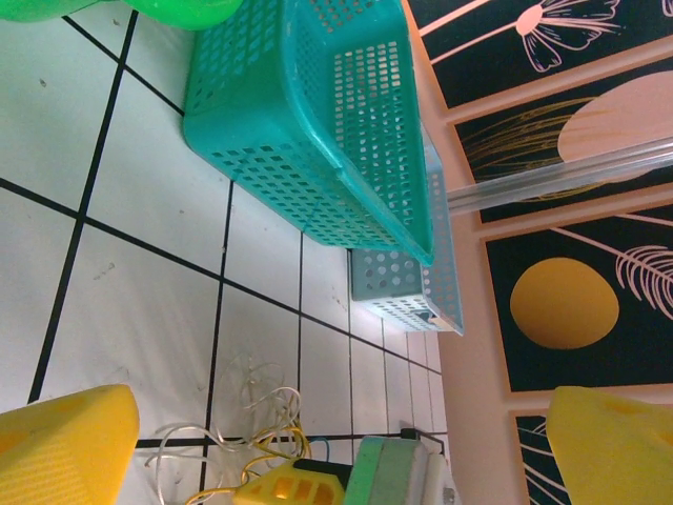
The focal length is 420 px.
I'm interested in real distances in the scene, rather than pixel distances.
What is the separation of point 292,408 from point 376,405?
0.576 ft

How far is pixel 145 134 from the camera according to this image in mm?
243

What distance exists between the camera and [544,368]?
75.5cm

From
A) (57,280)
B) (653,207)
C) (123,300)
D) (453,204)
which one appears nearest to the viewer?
(57,280)

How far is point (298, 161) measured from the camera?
9.91 inches

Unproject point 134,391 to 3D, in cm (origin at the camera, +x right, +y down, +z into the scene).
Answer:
(-10.0, 6.8, 20.5)

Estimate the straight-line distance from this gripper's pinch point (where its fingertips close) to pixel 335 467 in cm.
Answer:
13.6

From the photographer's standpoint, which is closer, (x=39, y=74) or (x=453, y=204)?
(x=39, y=74)

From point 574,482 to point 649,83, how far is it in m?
0.780

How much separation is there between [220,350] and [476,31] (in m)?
0.537

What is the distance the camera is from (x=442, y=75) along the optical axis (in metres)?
0.627

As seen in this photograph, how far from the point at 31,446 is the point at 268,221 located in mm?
285

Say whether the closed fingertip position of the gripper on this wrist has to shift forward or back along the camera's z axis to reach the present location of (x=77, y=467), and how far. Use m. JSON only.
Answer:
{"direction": "back", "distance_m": 0.020}

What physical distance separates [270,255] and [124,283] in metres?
0.137

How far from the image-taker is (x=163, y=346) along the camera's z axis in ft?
0.743

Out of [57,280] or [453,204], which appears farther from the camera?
[453,204]

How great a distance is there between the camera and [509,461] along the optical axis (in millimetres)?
727

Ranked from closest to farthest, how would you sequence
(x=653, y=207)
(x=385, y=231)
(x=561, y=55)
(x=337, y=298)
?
(x=385, y=231) → (x=337, y=298) → (x=561, y=55) → (x=653, y=207)

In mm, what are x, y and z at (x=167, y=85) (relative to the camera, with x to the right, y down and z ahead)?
(-108, -109, 267)

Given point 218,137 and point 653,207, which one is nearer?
point 218,137

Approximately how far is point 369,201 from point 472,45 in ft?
1.468

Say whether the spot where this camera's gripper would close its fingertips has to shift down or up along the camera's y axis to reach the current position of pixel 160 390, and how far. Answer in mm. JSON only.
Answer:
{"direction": "down", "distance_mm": 38}

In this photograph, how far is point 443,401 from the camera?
2.424 feet

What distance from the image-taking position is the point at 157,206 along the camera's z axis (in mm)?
241

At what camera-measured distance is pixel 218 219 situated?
0.287m

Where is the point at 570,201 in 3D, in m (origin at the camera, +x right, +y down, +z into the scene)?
(0.477, -0.108, 0.835)

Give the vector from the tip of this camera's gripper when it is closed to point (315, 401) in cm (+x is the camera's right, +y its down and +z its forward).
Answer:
(-1.7, 9.1, 26.2)
